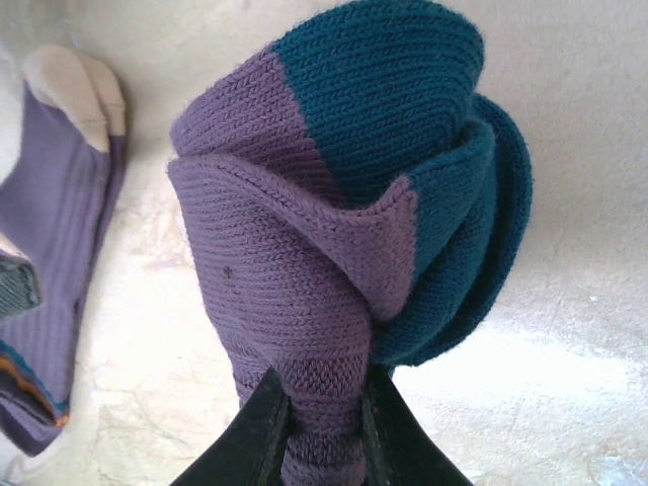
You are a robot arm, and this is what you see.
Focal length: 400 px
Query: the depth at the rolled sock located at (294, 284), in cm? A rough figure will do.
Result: 7 cm
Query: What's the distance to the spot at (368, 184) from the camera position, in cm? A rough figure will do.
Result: 7 cm
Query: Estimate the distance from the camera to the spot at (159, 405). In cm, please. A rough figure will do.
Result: 25 cm
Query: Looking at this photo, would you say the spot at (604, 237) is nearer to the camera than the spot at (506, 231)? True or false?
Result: False
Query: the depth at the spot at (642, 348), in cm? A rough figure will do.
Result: 12 cm
